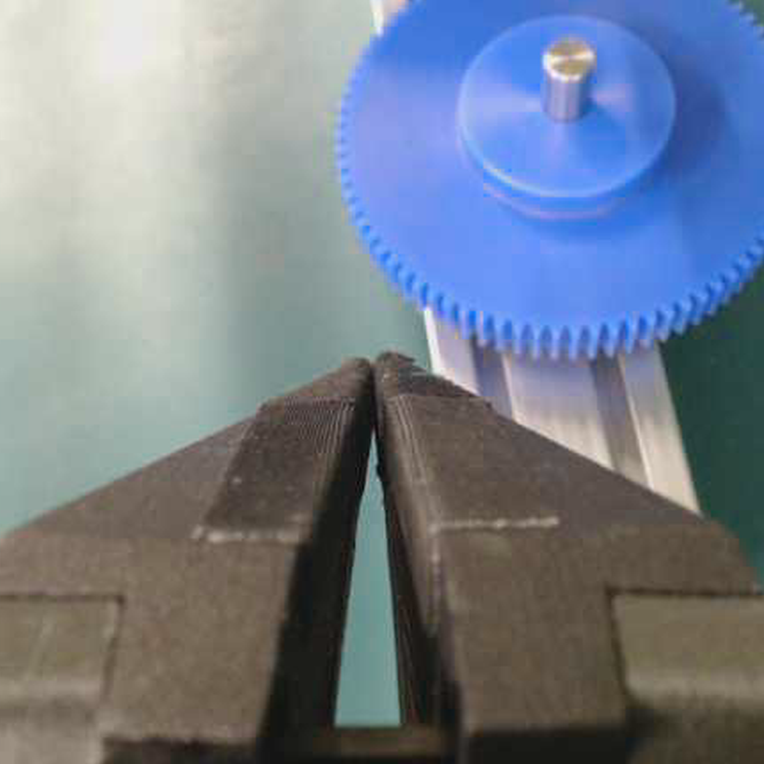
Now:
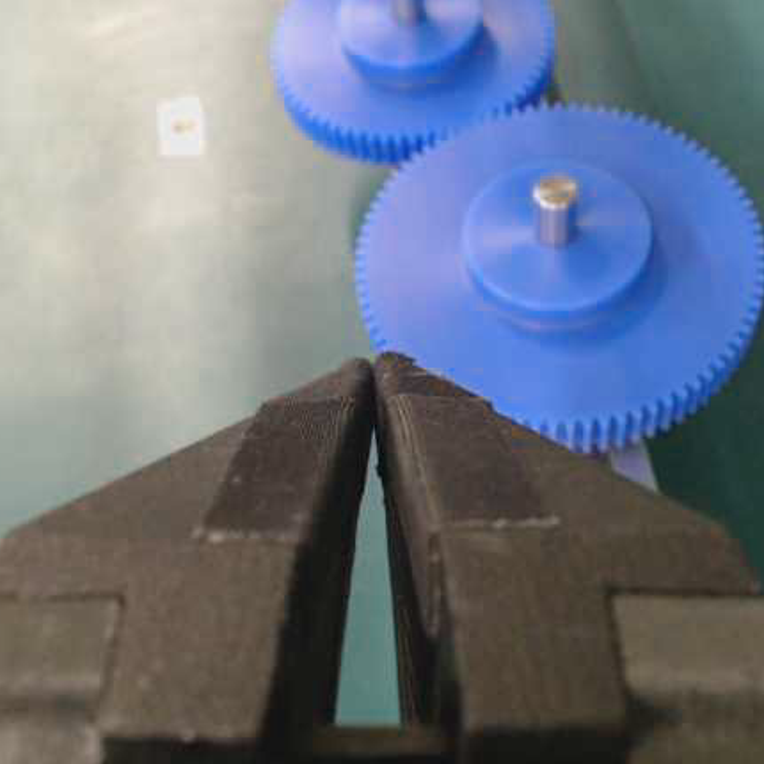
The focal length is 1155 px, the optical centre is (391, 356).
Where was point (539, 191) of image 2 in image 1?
[549, 58]
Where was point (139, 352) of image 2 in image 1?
[96, 222]
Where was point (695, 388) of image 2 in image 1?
[717, 289]
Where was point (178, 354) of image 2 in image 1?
[139, 225]
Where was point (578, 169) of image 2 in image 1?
[593, 27]
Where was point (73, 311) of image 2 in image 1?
[21, 174]
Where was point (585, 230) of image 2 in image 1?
[600, 102]
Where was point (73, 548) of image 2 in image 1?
on the gripper
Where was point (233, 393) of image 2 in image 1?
[201, 271]
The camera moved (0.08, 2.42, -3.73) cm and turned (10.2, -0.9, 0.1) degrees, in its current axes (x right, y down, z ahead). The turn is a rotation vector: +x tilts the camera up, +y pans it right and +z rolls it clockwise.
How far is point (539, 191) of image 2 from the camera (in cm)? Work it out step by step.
Match in image 1: (549, 58)
Lens distortion: small
Without the rotation = (549, 58) rotated by (-10.2, 0.9, -0.1) degrees = (562, 269)
Shift in y = 269 - 191 = 78 px
Pixels from centre = 269 - 356 = -87 px
Depth = (focal length * move down - pixels from centre * move ahead) / shift = (1155 * 2.42 - (-87) * (-3.73)) / 78 = (2795.1 - 324.51) / 78 = 2470.59 / 78 = 31.7 cm
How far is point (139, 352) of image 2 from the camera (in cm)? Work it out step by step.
Match in image 1: (96, 222)
Lens distortion: small
Without the rotation = (96, 222) rotated by (-10.2, 0.9, -0.1) degrees = (117, 429)
Shift in y = 429 - 352 = 77 px
Pixels from centre = 429 - 356 = 73 px
Depth = (focal length * move down - pixels from centre * move ahead) / shift = (1155 * 2.42 - 73 * (-3.73)) / 77 = (2795.1 - (-272.29)) / 77 = 3067.39 / 77 = 39.8 cm
